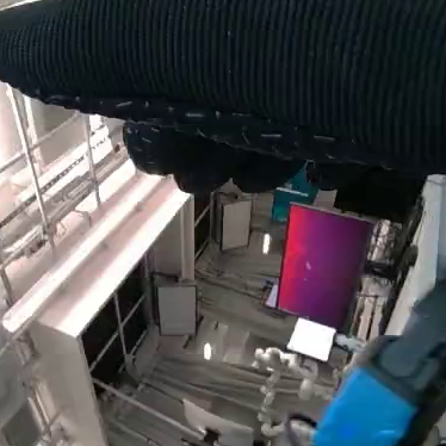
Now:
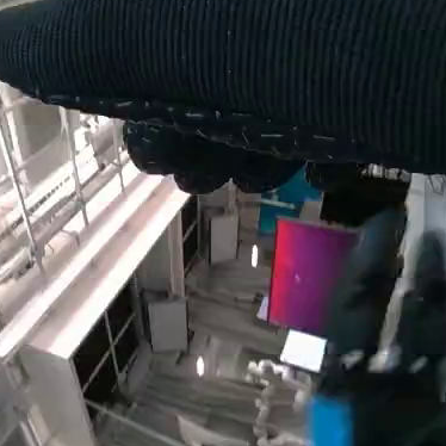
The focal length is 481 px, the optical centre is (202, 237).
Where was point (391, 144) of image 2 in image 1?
on the gripper
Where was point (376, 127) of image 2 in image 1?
on the gripper
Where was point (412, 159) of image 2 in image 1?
on the gripper
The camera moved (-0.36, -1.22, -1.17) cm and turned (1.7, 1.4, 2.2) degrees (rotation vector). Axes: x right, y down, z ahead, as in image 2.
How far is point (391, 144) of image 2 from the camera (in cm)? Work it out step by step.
Match in image 1: it moves with the camera, so can't triangulate
Depth by eye ≈ 6.3 cm
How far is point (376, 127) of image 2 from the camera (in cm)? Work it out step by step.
Match in image 1: it moves with the camera, so can't triangulate
Depth by eye ≈ 6.3 cm
